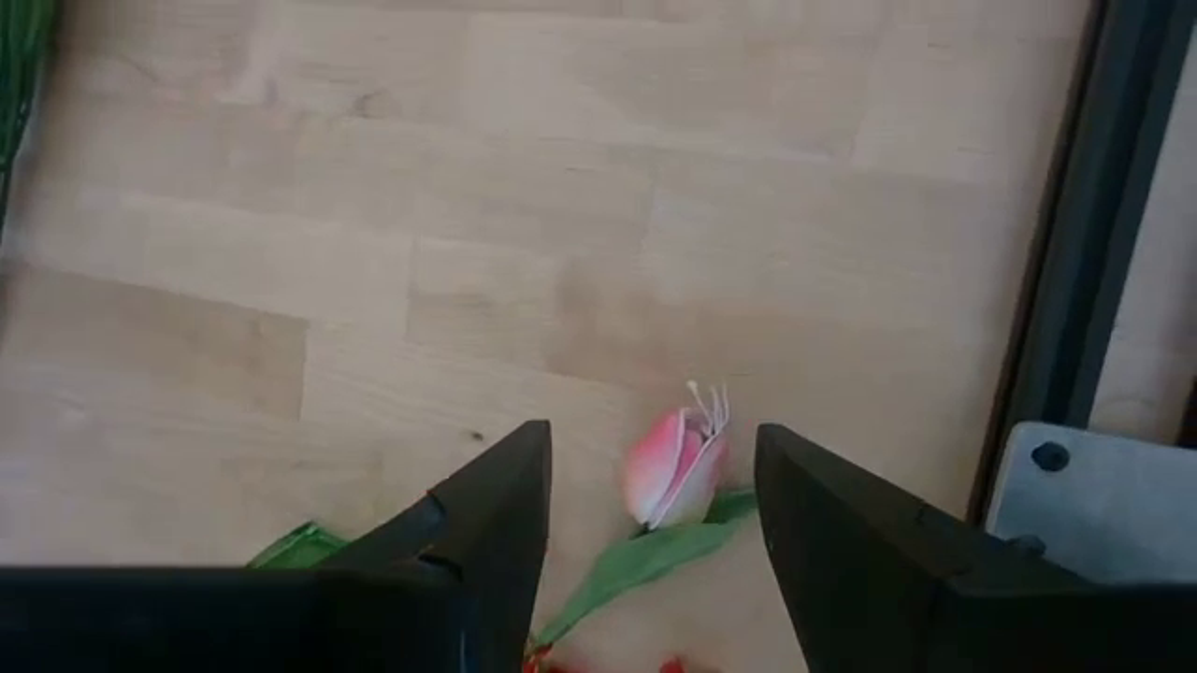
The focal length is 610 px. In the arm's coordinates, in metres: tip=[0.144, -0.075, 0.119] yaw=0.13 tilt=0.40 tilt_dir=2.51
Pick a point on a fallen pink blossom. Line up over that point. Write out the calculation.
Fallen pink blossom: pixel (668, 466)
Going straight down, the gripper lands at: (728, 358)
Error right in the image ≈ -0.018 m
Error up in the image ≈ -0.035 m
Image right, in the arm's axes = (cos(yaw), sin(yaw)) = (cos(0.13), sin(0.13)) = (0.992, 0.130)
Image up, in the arm's axes = (-sin(yaw), cos(yaw)) = (-0.130, 0.992)
Move = error right · image right + error up · image up = -0.018 · (0.992, 0.130) + (-0.035) · (-0.130, 0.992) = (-0.013, -0.037) m
New position = tip + move = (0.144, -0.075) + (-0.013, -0.037) = (0.131, -0.112) m
Distance to move = √((-0.013)² + (-0.037)²) = 0.039 m
Already lined up (within 0.02 m)? 0.039 ≥ 0.02, so no
